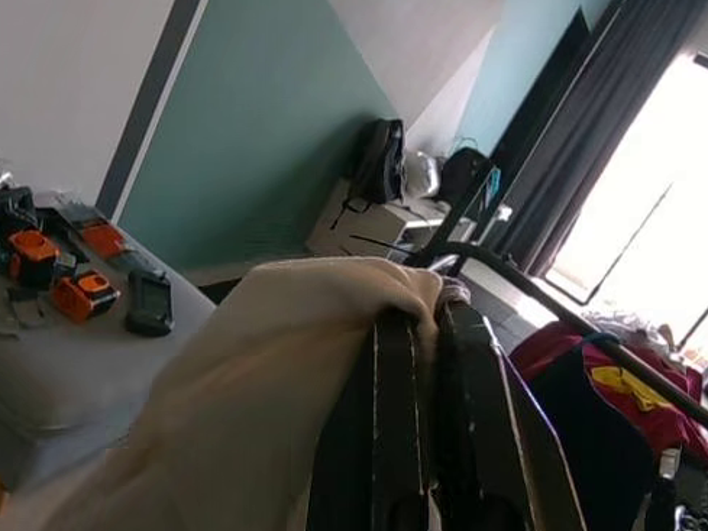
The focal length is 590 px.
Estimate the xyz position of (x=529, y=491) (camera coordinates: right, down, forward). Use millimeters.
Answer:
(20, 26, 68)

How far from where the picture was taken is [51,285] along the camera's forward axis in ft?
3.381

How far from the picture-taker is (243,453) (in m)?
0.097

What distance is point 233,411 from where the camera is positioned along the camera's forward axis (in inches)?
3.87

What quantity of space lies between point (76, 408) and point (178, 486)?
884mm

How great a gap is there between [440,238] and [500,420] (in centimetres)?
61.9

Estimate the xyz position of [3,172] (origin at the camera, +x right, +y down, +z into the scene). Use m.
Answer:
(-0.641, -0.171, 1.105)

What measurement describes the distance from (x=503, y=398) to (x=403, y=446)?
0.015m

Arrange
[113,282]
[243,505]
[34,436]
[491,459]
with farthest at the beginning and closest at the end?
[113,282] → [34,436] → [243,505] → [491,459]

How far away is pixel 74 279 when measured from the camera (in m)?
1.030

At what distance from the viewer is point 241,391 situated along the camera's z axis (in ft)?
0.328

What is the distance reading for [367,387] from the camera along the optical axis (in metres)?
0.082

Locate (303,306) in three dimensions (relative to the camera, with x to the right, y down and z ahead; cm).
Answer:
(-0.9, 0.7, 10.5)

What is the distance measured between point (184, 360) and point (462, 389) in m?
0.059

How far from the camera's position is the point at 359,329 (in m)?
0.100

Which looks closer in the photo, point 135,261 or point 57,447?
point 57,447

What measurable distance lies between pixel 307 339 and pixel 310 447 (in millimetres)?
18

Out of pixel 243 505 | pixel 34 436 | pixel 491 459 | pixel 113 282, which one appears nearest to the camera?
pixel 491 459

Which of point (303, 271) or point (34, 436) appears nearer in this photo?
point (303, 271)

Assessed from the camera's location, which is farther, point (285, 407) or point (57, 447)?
point (57, 447)

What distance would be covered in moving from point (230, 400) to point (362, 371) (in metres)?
0.027

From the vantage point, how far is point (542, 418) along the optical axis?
0.260 ft

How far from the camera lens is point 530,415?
0.079 m
